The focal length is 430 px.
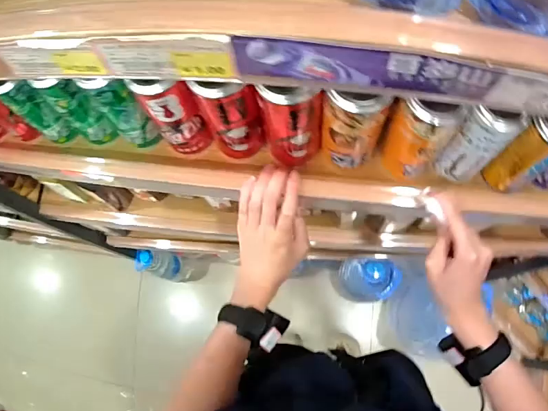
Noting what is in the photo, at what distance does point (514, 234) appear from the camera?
0.64 meters

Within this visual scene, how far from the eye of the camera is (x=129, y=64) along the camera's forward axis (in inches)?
7.81

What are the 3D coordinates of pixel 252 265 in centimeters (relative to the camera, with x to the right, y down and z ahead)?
(-2.4, 6.4, 45.5)

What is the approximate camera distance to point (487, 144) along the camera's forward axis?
12.92 inches

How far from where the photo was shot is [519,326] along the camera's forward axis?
115.3 centimetres

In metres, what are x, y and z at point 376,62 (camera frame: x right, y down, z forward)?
(0.045, -0.063, 0.178)

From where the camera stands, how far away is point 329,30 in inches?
6.43

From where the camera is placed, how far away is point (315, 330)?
1.37 meters

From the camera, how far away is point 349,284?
3.808 ft

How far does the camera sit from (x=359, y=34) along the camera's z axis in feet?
0.54

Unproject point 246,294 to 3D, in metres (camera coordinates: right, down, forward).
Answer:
(-0.031, 0.098, 0.461)

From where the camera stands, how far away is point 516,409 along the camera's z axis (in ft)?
1.14
